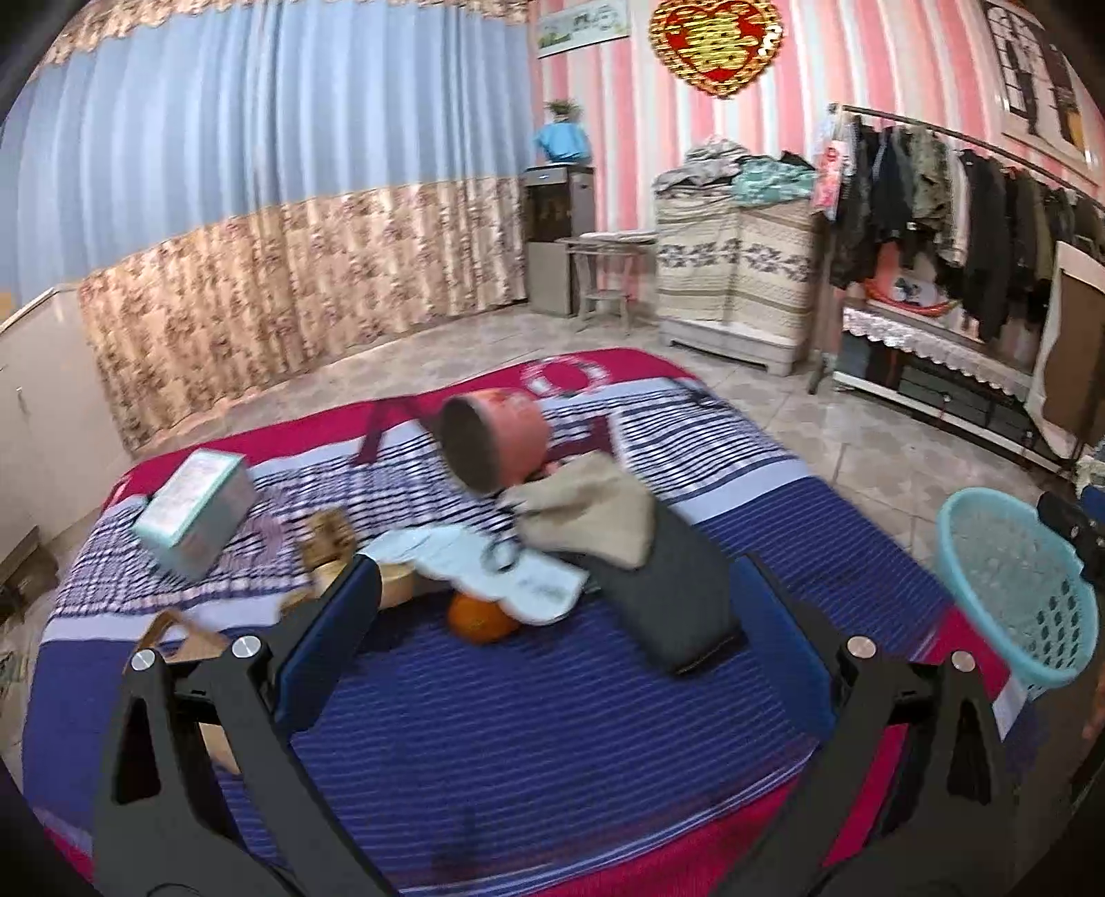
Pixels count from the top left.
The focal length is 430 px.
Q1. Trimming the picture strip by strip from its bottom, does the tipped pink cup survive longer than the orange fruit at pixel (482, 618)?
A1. Yes.

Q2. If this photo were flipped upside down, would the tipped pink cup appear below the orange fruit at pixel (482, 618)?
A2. Yes.

